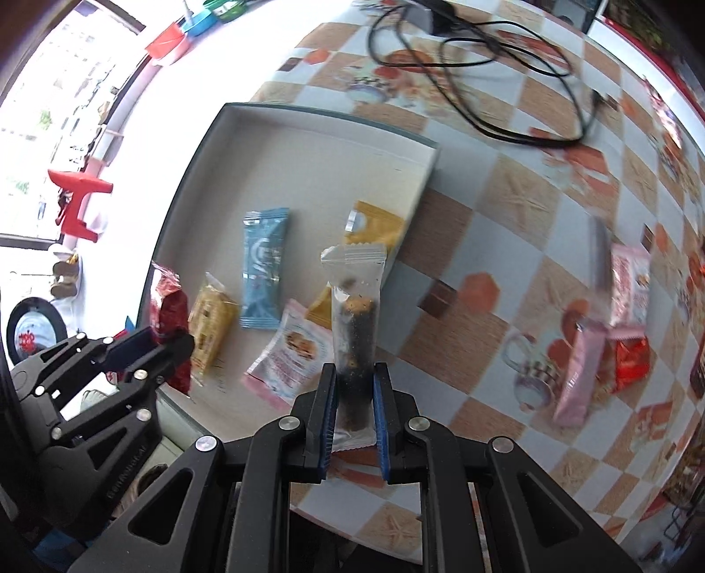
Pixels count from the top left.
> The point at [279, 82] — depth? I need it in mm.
Roughly 215 millimetres.
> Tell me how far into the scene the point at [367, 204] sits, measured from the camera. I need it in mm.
Roughly 193 millimetres.
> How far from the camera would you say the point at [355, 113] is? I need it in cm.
Roughly 20.0 centimetres.
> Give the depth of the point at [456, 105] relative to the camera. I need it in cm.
Roughly 18.3 centimetres.
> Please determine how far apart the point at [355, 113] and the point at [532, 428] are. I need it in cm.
Roughly 31.4 centimetres.
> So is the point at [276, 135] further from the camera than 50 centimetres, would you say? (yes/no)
No.
